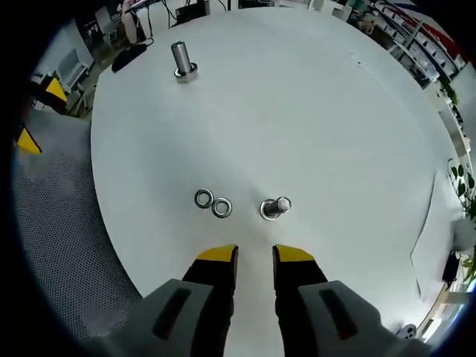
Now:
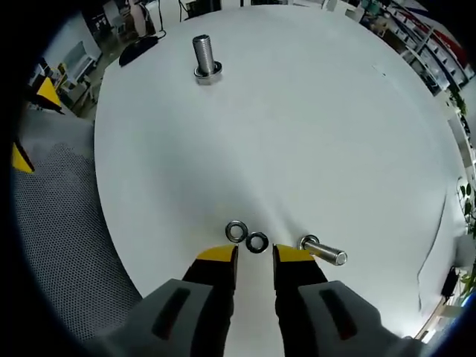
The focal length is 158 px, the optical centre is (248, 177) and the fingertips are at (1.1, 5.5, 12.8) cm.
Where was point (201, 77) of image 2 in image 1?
[179, 77]
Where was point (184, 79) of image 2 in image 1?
[165, 80]
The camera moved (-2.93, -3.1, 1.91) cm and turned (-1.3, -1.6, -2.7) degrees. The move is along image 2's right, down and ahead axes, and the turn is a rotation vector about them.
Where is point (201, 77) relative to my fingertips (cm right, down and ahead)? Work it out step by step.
Same point in image 1: (179, 77)
Lens distortion: too large to triangulate
Depth ≈ 16.1 cm
Right of the camera ≈ -5.9 cm
Down from the camera ≈ -12.4 cm
From the fingertips = (right, down, depth) − fingertips = (-5.9, -12.4, 16.1) − (1.1, 5.5, 12.8) = (-7.0, -17.9, 3.3) cm
Would the fingertips close on that exact spot? no
